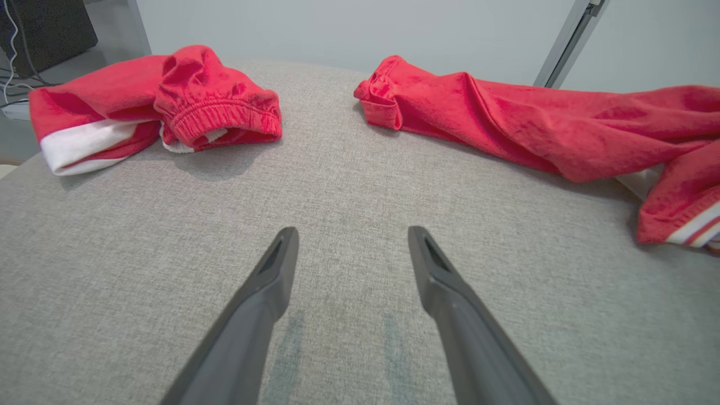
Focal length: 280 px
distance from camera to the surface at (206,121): 0.165 m.
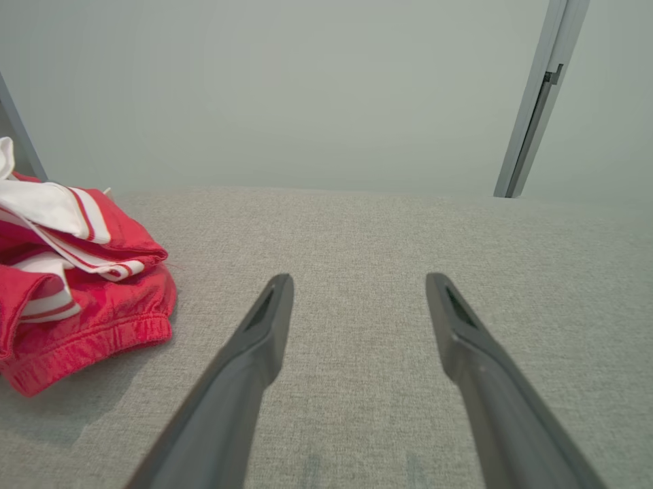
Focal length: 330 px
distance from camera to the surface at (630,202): 0.668 m.
